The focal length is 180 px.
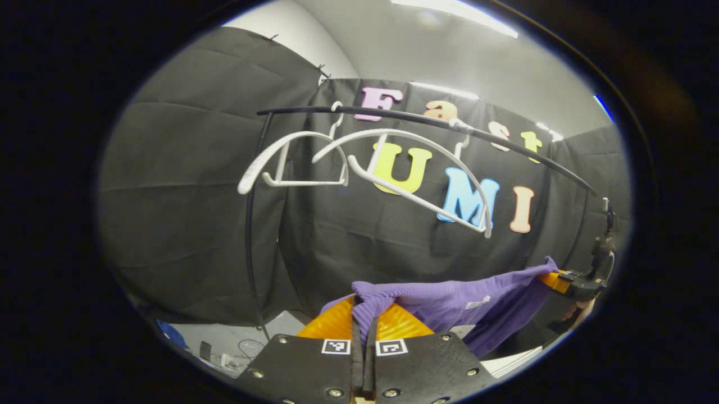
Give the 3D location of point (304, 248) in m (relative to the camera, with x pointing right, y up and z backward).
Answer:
(-0.337, -0.303, -1.026)

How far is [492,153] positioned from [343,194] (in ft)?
3.20

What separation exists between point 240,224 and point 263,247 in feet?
0.73

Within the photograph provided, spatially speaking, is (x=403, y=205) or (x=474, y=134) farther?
(x=403, y=205)

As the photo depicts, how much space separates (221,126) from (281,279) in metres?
1.13

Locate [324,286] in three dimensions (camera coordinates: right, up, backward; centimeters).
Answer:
(-20.9, -56.0, -96.9)

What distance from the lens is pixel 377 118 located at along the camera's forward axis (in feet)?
3.35

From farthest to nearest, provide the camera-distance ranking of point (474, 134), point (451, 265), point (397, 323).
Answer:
point (451, 265) > point (474, 134) > point (397, 323)

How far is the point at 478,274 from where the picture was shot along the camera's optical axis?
74.2 cm

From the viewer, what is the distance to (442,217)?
33.20 inches

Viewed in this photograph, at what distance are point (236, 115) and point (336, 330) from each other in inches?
41.48

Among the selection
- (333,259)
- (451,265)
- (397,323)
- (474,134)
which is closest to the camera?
(397,323)

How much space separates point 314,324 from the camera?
8.2cm

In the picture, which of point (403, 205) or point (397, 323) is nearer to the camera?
point (397, 323)

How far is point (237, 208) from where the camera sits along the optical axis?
2.633ft

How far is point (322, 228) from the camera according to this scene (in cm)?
99.7

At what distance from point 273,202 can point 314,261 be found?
47.2cm

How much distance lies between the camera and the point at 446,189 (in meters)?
0.93

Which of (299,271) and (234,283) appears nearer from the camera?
(234,283)

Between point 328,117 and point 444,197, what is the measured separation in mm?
933

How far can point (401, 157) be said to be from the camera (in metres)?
0.99

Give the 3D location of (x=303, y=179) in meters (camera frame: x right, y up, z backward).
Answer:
(-0.340, 0.174, -1.045)

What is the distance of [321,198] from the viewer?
1012 millimetres
